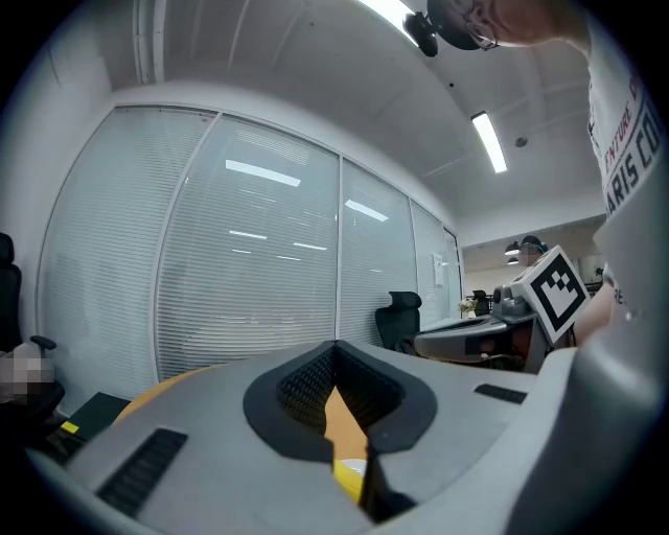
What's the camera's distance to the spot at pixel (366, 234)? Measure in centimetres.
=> About 131.0 cm.
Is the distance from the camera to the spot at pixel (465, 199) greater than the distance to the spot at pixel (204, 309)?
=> yes
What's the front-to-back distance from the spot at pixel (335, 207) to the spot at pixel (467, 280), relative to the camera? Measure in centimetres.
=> Just about 257.7 cm.
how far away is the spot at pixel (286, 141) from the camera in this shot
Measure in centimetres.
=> 104.0 cm from the camera.
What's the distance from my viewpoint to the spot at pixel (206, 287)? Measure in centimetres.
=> Looks like 68.1 cm.
